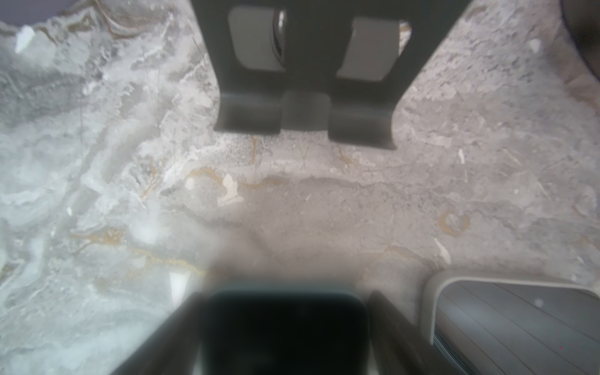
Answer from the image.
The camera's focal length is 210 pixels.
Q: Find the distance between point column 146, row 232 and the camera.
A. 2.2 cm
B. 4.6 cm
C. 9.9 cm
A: C. 9.9 cm
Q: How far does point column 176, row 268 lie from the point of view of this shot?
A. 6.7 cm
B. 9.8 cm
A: B. 9.8 cm
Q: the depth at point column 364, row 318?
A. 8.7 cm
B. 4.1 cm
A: A. 8.7 cm
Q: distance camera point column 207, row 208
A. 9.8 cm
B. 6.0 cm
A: A. 9.8 cm
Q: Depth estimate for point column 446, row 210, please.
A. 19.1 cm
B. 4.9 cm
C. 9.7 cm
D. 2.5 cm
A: C. 9.7 cm
